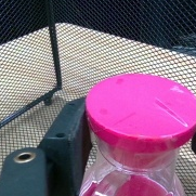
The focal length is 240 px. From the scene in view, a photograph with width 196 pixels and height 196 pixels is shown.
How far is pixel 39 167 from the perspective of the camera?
63mm

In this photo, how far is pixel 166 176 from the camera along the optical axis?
0.254 feet

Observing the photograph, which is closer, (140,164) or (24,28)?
(140,164)

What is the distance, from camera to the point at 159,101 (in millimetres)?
75

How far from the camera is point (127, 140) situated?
0.062 meters

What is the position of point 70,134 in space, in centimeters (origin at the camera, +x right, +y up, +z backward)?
(-0.8, -1.1, -7.2)

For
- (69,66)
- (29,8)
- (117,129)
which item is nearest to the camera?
(117,129)

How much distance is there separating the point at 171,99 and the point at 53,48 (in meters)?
0.216

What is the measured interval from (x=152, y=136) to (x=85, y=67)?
0.300m

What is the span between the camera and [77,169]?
0.076m

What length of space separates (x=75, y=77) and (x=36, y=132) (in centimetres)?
10.7

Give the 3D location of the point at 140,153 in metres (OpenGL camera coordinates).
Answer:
(0.012, -0.015, -0.064)

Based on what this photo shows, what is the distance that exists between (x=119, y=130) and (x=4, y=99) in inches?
8.96

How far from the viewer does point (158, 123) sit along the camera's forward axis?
65 mm

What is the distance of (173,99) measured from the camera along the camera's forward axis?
76 mm

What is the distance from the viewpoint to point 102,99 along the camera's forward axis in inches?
3.02

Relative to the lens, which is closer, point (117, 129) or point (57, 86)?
point (117, 129)
